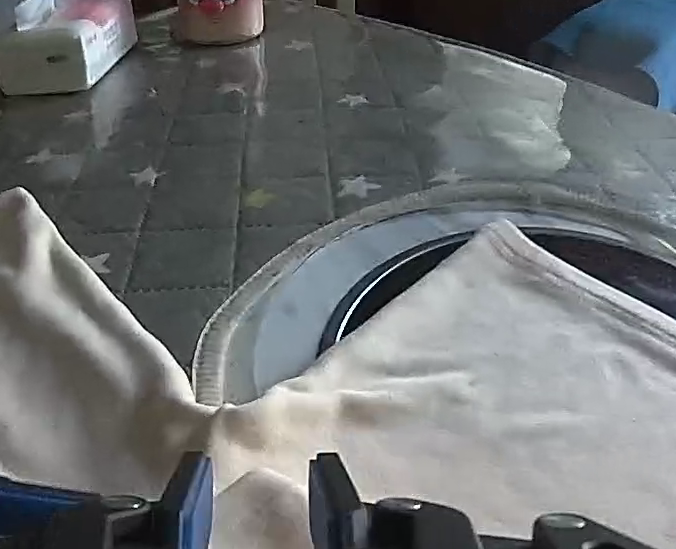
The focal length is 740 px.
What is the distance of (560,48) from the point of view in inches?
48.64

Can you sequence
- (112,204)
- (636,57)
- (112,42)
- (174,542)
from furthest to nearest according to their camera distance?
(636,57) > (112,42) > (112,204) > (174,542)

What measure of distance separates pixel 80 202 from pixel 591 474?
1.069ft

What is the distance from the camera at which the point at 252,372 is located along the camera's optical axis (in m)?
0.32

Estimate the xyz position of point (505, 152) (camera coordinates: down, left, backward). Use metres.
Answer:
(-0.084, -0.117, -0.505)

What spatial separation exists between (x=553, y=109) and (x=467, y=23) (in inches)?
77.88

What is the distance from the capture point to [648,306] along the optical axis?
0.36 m

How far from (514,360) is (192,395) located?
0.14 meters

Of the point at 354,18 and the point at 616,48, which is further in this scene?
the point at 616,48

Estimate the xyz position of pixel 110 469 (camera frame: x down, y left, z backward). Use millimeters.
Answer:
(74, 86, -268)

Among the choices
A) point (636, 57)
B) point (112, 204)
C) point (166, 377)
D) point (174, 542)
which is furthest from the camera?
point (636, 57)

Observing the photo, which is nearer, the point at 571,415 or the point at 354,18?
the point at 571,415

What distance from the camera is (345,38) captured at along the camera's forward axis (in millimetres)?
701

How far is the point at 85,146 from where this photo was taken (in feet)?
1.65

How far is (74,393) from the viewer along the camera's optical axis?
29.6 cm

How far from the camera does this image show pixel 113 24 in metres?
0.62

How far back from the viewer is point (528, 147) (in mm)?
513

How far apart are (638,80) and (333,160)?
89.3 centimetres

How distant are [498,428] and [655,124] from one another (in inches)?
14.89

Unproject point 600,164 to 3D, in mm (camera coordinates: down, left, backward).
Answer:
(-76, -184, -495)

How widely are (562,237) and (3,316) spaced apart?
0.30 m

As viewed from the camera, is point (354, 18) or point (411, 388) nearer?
point (411, 388)

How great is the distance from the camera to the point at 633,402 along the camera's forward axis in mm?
308
